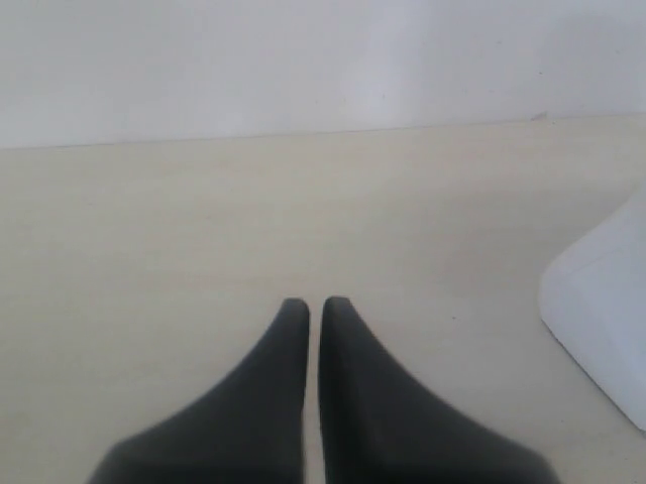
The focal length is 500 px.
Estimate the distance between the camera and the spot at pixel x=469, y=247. 45.3 cm.
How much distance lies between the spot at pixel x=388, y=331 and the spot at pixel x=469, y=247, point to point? 13.4 cm.
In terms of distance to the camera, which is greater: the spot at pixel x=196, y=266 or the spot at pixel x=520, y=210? The spot at pixel x=520, y=210.
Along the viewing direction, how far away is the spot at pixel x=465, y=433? 6.3 cm.
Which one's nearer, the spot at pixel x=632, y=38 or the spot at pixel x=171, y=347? The spot at pixel x=171, y=347.
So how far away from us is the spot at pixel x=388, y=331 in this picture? 36.8 cm.
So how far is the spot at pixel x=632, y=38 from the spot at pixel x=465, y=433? 74.2 cm.
